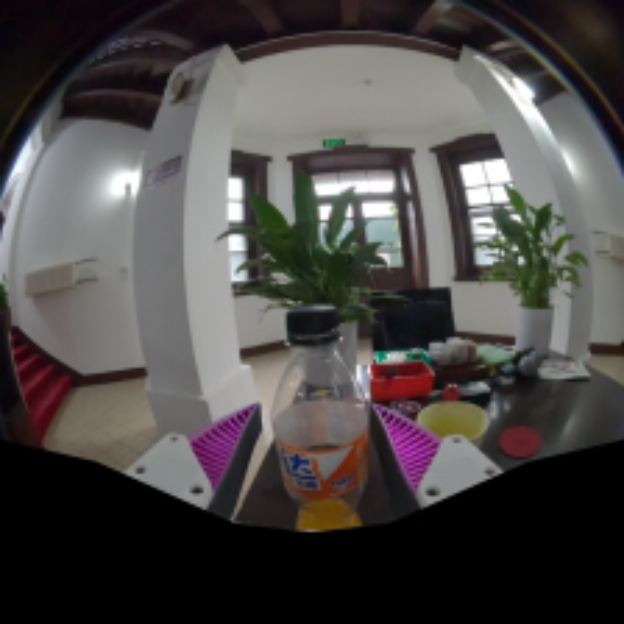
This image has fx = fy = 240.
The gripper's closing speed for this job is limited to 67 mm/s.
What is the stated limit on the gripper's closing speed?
67 mm/s
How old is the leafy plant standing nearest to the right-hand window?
The age of the plant cannot be determined from the photo.
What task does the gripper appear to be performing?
The gripper appears to be grasping or handling a plastic drink bottle.
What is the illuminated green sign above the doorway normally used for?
Indicating an exit
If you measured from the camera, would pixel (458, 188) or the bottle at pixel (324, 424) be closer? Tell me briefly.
Closer: the bottle at pixel (324, 424)
